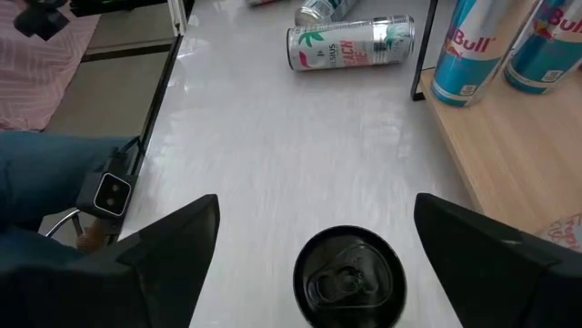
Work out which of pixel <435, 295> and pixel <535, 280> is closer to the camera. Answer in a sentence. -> Out of pixel <435, 295> and pixel <535, 280>, closest to the camera is pixel <535, 280>.
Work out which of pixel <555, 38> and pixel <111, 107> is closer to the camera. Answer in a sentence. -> Out of pixel <555, 38> and pixel <111, 107>, closest to the camera is pixel <555, 38>.
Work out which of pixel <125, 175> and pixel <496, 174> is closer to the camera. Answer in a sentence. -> Out of pixel <125, 175> and pixel <496, 174>, closest to the camera is pixel <496, 174>.
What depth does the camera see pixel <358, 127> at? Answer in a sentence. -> The camera sees pixel <358, 127> at a depth of 36.6 cm.
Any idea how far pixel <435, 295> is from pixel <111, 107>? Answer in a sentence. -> The 3D distance between pixel <435, 295> and pixel <111, 107> comes to 178.9 cm.
